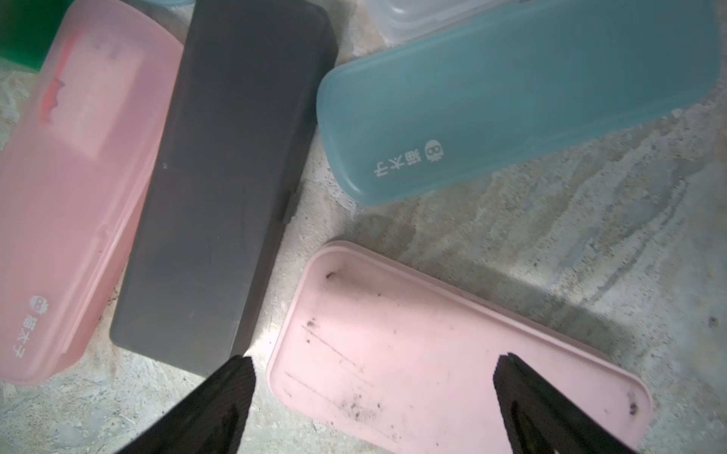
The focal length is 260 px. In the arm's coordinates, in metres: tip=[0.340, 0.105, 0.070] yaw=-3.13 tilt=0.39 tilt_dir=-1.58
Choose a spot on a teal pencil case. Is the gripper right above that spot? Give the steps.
Teal pencil case: at (510, 98)
Where the gripper would land: (366, 321)
Gap right in the picture ≈ 0.078 m
Gap up in the picture ≈ 0.113 m
Picture right, in the arm's axes = (cos(yaw), sin(yaw)) = (cos(-3.13), sin(-3.13)) = (-1.000, -0.012)
Picture up, in the arm's axes = (-sin(yaw), cos(yaw)) = (0.012, -1.000)
Move = gap right × picture right + gap up × picture up = 0.078 × (-1.000, -0.012) + 0.113 × (0.012, -1.000) = (-0.077, -0.114) m
Target = tip + move = (0.340, 0.105) + (-0.077, -0.114) = (0.263, -0.009) m
Length of the move = √((-0.077)² + (-0.114)²) = 0.138 m
Lined up (within 0.02 m)? 0.138 ≥ 0.02, so no
